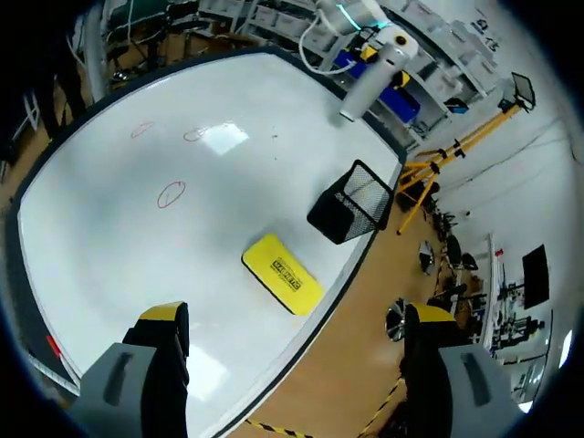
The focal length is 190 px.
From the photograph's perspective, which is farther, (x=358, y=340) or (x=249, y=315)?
(x=358, y=340)

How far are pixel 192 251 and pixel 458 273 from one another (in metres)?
3.098

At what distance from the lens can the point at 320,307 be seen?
0.260 m

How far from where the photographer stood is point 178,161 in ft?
0.793

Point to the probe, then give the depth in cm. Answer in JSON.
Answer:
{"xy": [374, 73], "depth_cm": 23.9}

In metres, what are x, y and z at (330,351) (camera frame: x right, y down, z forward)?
(0.213, 0.807, 1.002)

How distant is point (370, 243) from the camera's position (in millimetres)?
341

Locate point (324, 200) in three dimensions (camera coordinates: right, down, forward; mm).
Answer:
(43, -36, 297)

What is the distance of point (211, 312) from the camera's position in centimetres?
20.0

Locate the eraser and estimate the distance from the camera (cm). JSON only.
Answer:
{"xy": [281, 272], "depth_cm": 22.8}

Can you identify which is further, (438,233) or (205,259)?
(438,233)

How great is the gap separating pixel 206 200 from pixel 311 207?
163 millimetres

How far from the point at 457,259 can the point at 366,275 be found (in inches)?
36.82

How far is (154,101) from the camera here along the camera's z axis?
24.9cm

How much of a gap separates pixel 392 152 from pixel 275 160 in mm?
392

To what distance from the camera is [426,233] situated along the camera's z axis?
1.850 metres

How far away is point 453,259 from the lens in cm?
126.8

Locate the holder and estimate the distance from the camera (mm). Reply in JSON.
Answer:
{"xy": [354, 203], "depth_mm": 215}

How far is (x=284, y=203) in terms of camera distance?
0.959 ft

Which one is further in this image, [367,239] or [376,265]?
[376,265]
